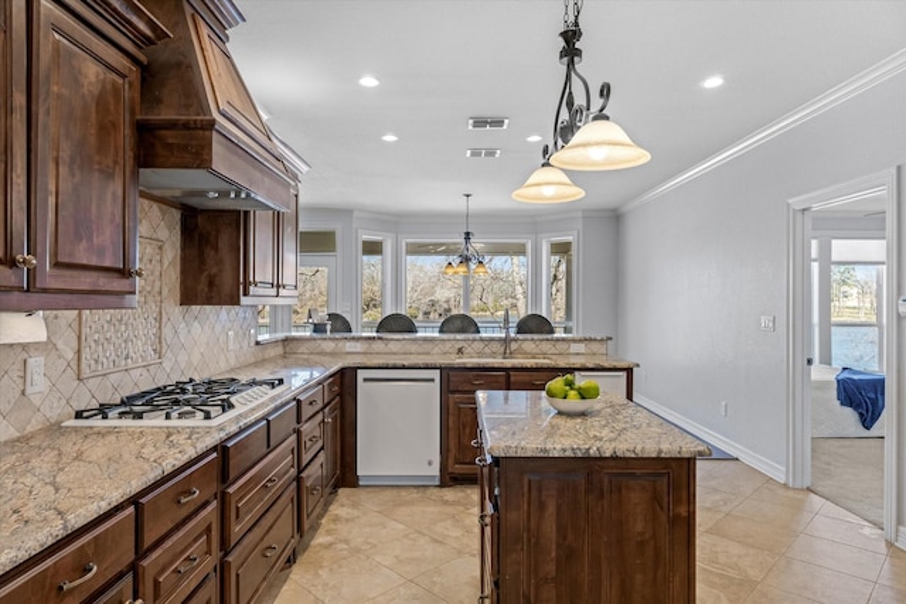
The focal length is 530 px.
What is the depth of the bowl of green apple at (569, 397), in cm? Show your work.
Opposite edges: (544, 393), (600, 393)
Actual size: about 22.0 cm
Apparent size = 600 - 544 = 56 px
Depth = focal length * actual size / apparent size = 530 * 22.0 / 56 = 208.2 cm
